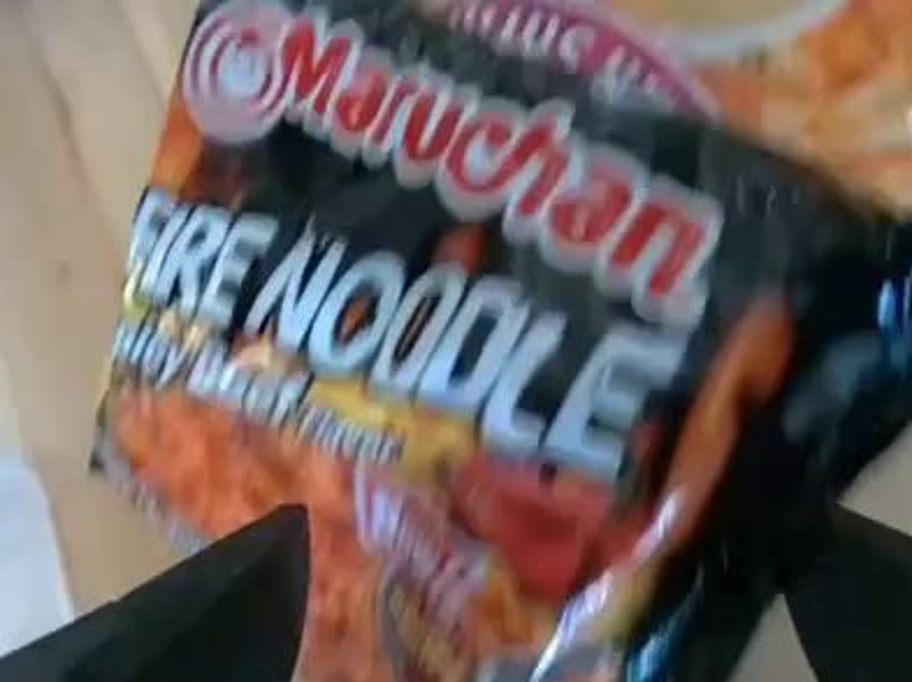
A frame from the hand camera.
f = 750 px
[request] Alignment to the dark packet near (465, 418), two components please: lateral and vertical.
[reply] Left: 0.011 m, up: 0.018 m.
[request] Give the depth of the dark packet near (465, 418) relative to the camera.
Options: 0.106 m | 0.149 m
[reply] 0.106 m
